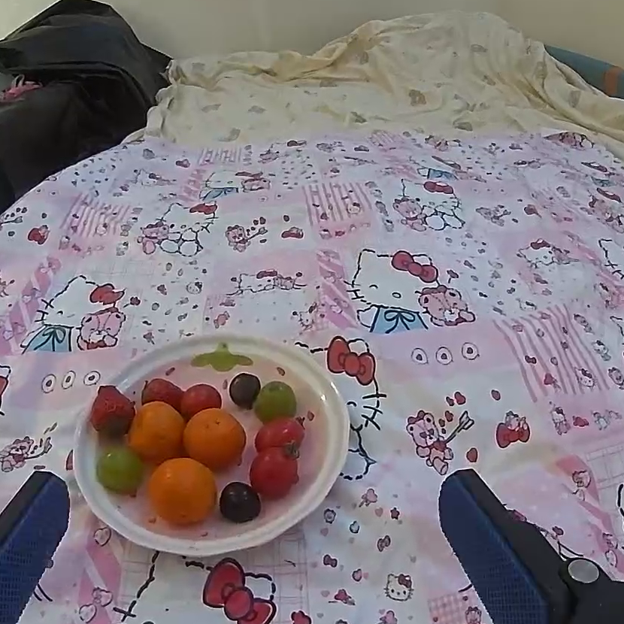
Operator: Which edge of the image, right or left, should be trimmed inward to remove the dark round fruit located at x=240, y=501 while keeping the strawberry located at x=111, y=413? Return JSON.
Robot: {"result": "right"}
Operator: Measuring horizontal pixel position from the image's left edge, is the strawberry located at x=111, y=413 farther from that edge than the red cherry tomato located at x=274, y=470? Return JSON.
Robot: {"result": "no"}
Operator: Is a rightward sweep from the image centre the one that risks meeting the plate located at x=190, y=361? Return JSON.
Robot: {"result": "no"}
